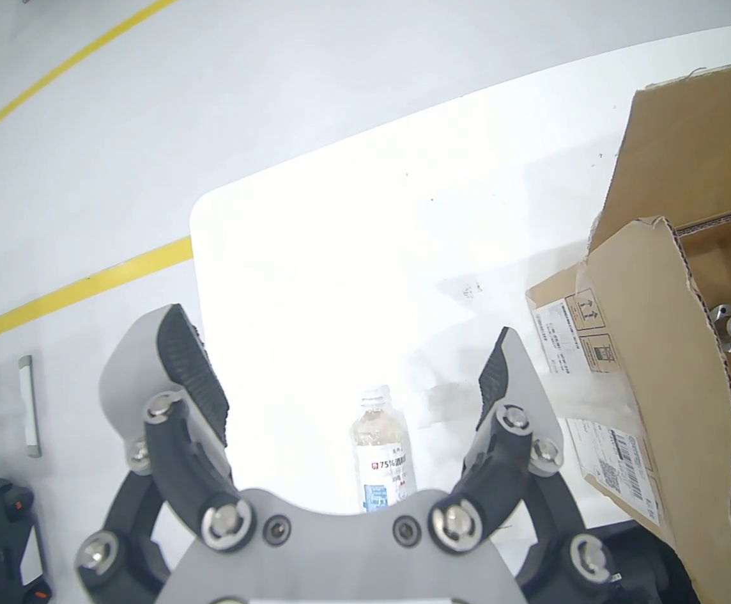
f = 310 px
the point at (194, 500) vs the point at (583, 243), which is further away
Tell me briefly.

The point at (583, 243) is the farther one.

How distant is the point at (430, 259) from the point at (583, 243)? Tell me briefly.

It comes to 19.0 cm.

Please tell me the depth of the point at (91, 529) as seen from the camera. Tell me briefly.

108.2 cm, roughly.

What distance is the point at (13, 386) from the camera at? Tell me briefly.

Looks like 126.3 cm.

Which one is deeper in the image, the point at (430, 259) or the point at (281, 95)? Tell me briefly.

The point at (281, 95), it's more distant.

